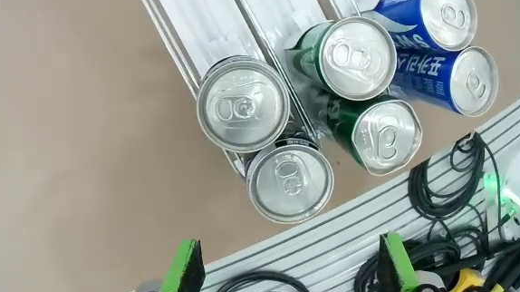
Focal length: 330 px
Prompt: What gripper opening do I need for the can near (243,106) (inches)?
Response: 2.1 inches

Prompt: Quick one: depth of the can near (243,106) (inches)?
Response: 7.3 inches

